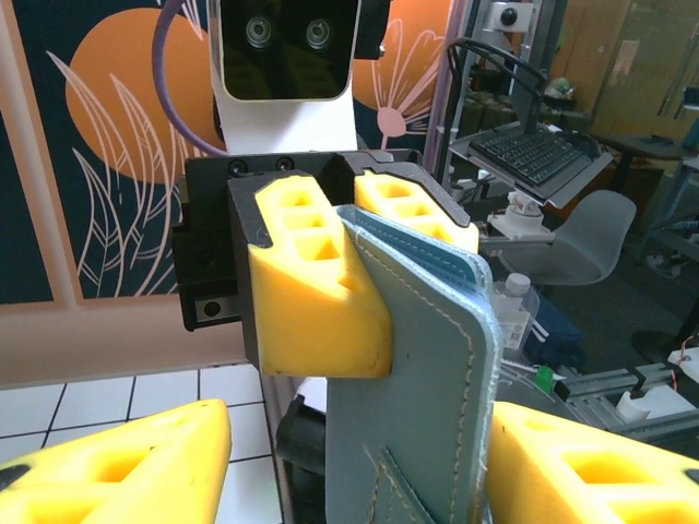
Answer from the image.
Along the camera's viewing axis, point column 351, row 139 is 0.176 meters out.
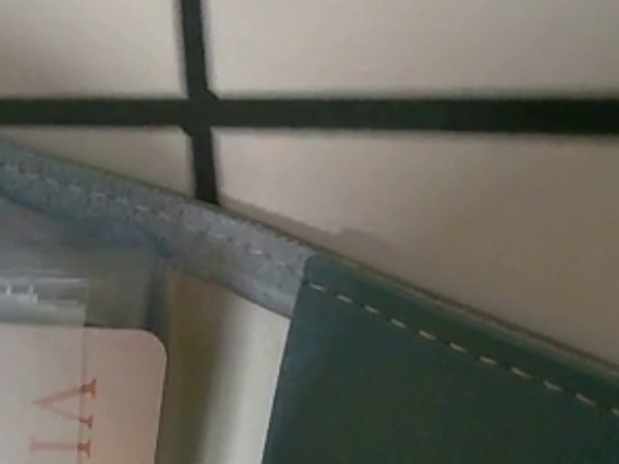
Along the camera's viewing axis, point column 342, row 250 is 0.085 meters out.
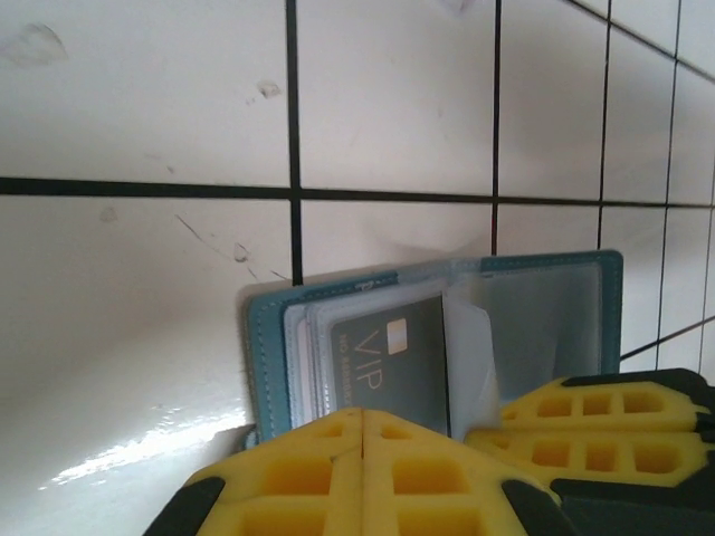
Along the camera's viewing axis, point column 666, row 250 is 0.319 meters out.
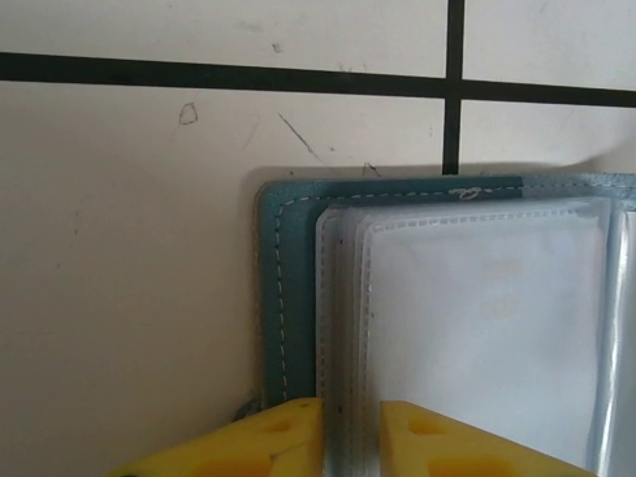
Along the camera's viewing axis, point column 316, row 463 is 0.083 meters out.
